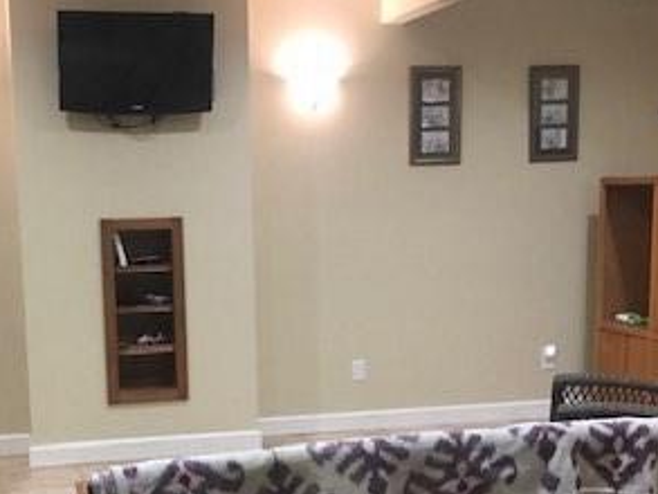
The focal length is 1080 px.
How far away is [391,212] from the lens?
6.32 metres

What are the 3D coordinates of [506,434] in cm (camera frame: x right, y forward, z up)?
(35, 212, -37)

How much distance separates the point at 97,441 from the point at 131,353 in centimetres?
49

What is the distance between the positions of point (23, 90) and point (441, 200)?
8.07 ft

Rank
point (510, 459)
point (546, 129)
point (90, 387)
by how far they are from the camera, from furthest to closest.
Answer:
point (546, 129) > point (90, 387) > point (510, 459)

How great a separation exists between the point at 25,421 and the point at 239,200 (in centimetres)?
169

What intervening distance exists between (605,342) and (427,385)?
1.04 m

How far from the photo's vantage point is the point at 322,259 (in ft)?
20.4

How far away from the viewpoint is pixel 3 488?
5018 millimetres

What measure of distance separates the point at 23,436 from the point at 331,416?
1.77m

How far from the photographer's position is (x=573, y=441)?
7.06 feet

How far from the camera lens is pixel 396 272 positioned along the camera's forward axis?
20.8 ft

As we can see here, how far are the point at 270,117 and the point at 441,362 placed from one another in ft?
5.78

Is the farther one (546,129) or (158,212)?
(546,129)

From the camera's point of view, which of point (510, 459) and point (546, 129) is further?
point (546, 129)

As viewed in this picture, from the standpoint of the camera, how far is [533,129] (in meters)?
6.53

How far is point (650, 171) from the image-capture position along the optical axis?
6714mm

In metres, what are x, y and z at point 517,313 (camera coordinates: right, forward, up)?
(1.13, 6.57, -0.41)

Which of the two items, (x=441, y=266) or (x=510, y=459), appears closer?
(x=510, y=459)

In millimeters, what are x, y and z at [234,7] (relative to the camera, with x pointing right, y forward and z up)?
(-491, 5661, 1220)

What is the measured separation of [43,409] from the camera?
5447 mm

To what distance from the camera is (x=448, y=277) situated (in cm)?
644

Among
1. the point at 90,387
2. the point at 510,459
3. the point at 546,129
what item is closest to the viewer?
the point at 510,459
